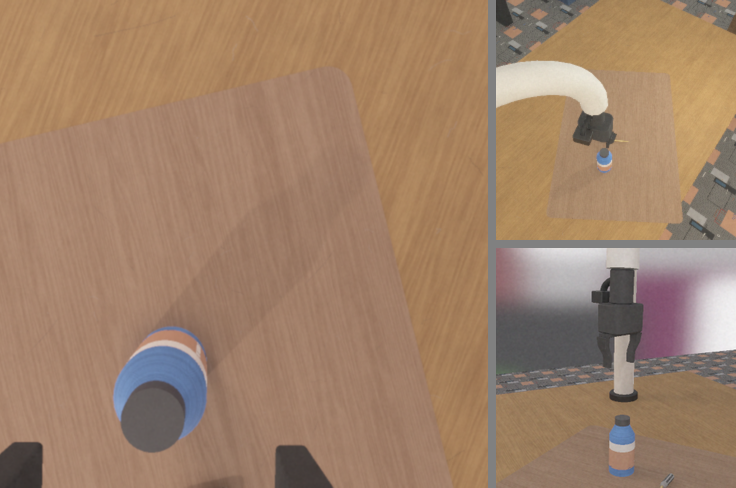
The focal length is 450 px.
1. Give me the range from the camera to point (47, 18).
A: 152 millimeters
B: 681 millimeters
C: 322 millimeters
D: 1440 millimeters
C
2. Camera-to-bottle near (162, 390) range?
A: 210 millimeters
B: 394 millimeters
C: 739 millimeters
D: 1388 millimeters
A
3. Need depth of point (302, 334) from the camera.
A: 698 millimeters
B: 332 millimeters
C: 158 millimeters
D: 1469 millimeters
B
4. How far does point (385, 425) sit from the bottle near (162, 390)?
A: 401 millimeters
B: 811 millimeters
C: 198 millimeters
C
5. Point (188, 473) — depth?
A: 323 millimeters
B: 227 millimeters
A
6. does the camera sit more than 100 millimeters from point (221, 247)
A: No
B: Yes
B
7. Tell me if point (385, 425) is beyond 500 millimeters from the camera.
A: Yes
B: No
B
